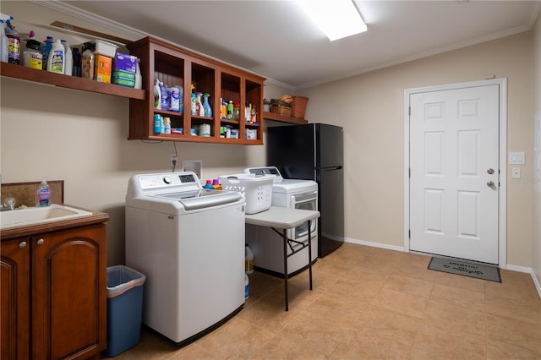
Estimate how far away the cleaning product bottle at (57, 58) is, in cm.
181.0
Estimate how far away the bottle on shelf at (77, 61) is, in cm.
197.3
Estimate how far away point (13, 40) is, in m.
1.68
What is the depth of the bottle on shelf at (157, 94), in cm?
228.1
